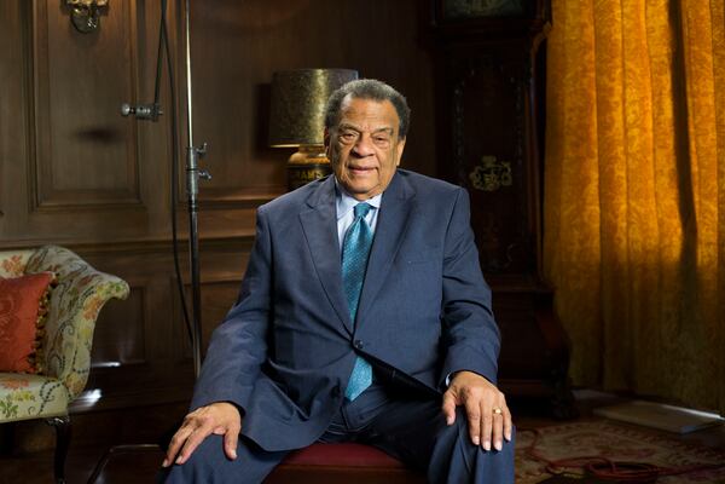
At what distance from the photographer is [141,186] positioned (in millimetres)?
4199

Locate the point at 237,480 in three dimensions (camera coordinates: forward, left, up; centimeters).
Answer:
(215, 25, -48)

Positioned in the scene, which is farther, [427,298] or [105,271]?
[105,271]

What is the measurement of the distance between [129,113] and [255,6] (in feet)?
3.27

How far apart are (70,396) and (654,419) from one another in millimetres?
2222

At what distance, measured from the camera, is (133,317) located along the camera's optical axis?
167 inches

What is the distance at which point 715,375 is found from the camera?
13.6ft

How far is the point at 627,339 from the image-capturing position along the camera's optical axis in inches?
182

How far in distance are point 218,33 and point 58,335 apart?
1541mm

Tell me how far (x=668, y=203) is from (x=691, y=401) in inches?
31.5

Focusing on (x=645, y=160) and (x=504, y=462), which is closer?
(x=504, y=462)

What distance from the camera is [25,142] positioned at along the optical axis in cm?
400

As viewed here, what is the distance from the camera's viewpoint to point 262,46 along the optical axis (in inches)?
175

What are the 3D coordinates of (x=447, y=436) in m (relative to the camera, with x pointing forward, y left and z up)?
(2.10, -0.17, -0.38)

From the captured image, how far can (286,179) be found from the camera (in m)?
4.33

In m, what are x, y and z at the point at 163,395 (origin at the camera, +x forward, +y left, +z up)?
(4.25, 0.79, -0.61)

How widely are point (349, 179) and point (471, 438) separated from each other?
728mm

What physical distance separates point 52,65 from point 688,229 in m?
2.57

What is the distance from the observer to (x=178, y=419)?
4.28 metres

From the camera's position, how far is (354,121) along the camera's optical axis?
8.04ft

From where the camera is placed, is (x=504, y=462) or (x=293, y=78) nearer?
(x=504, y=462)
